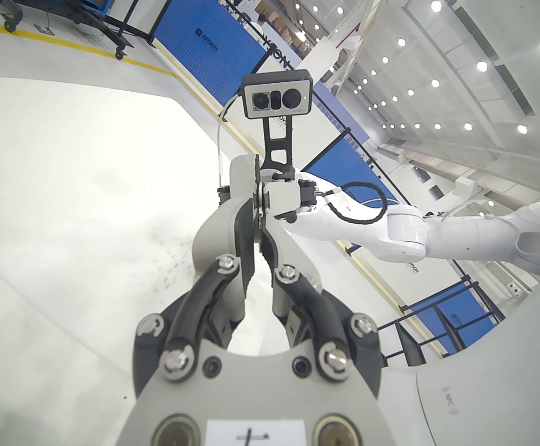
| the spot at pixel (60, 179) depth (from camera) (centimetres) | 26 |
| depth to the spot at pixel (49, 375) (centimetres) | 16 |
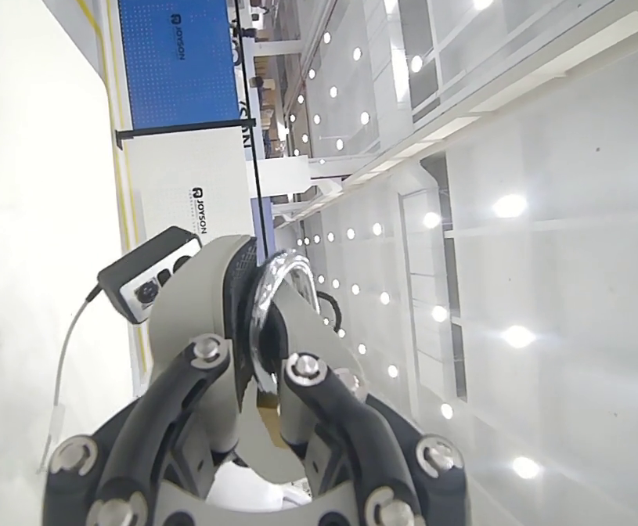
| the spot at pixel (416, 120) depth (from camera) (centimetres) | 730 |
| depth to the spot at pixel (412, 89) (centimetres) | 718 |
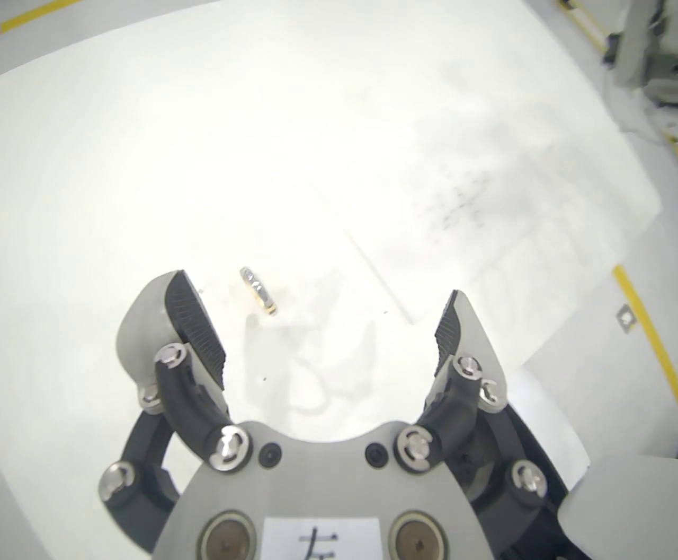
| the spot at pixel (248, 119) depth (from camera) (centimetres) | 27 |
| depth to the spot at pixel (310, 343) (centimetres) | 25 |
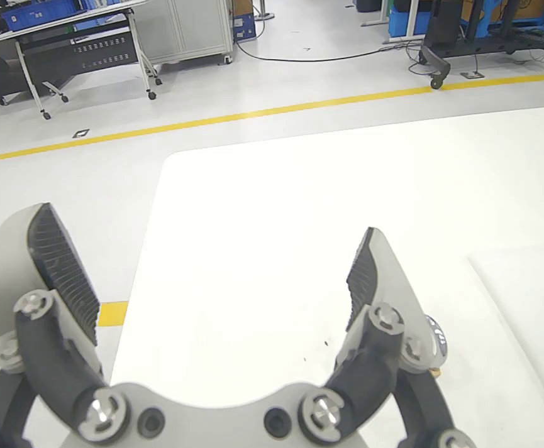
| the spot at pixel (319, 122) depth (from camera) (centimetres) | 189 |
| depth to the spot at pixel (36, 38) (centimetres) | 204 |
